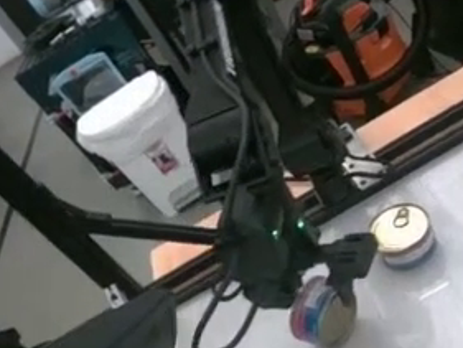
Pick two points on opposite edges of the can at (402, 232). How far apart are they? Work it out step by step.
Physical size ≈ 8.9 cm
Edges: (392, 207), (416, 265)
Apparent size = √((416 − 392)² + (265 − 207)²) = 63 px
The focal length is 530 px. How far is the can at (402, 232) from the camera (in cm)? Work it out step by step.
Depth = focal length × physical size ÷ apparent size = 530 × 8.9 ÷ 63 = 74.9 cm
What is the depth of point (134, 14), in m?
2.69
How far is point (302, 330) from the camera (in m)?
0.64
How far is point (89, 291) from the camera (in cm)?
259.4
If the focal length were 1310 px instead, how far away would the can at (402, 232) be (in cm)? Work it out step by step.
Depth = focal length × physical size ÷ apparent size = 1310 × 8.9 ÷ 63 = 185.1 cm
